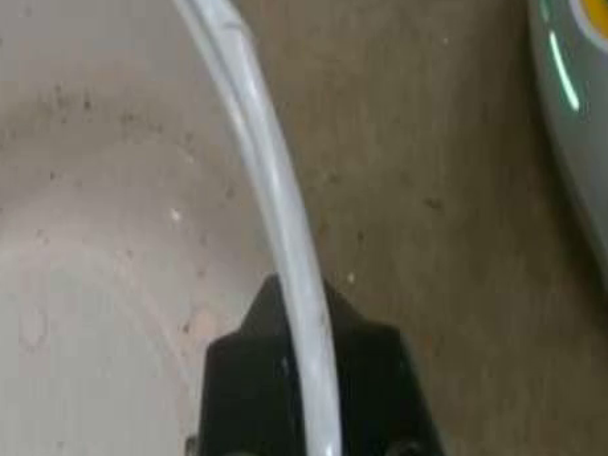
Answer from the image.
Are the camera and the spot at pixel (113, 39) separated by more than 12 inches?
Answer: No.
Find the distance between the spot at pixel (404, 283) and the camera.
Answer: From the look of it, the spot at pixel (404, 283) is 30.7 inches from the camera.
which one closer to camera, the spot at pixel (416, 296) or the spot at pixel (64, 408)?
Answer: Comparing the spot at pixel (416, 296) and the spot at pixel (64, 408), the smaller distance from the camera belongs to the spot at pixel (64, 408).
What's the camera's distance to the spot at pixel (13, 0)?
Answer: The estimated depth of the spot at pixel (13, 0) from the camera is 7.2 inches.
